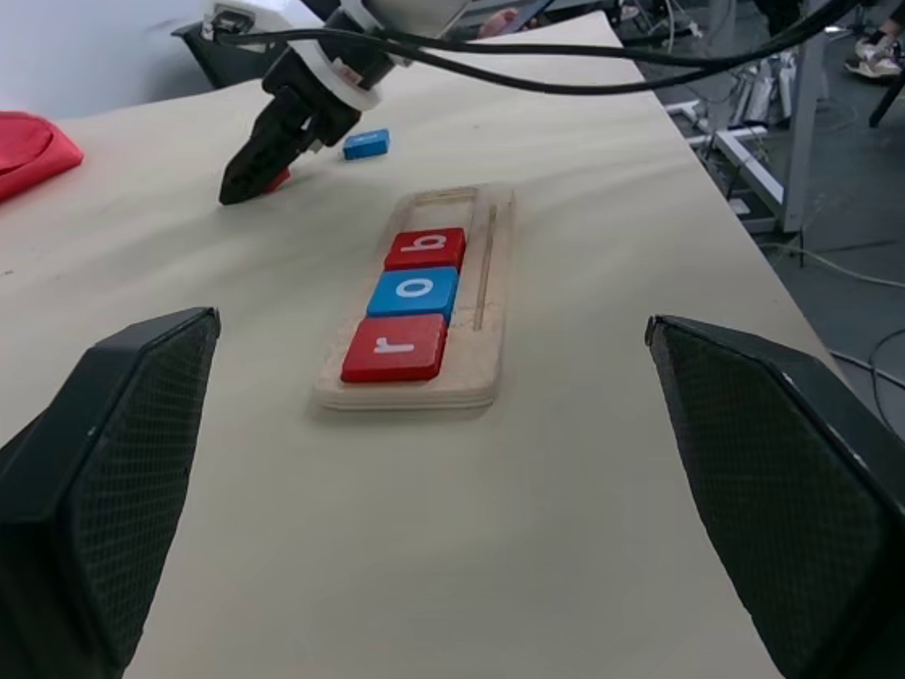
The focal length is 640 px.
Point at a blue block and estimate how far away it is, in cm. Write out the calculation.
Pixel: (366, 146)
Edge pixels: (341, 151), (388, 140)
Size in the image = √((388 - 341)² + (151 - 140)²) = 48 px
True size ≈ 3.4 cm
Distance = focal length · true size / size in the image = 640 · 3.4 / 48 = 45.3 cm
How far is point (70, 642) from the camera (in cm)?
6.1
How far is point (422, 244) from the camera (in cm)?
28.9
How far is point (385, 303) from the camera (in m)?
0.246
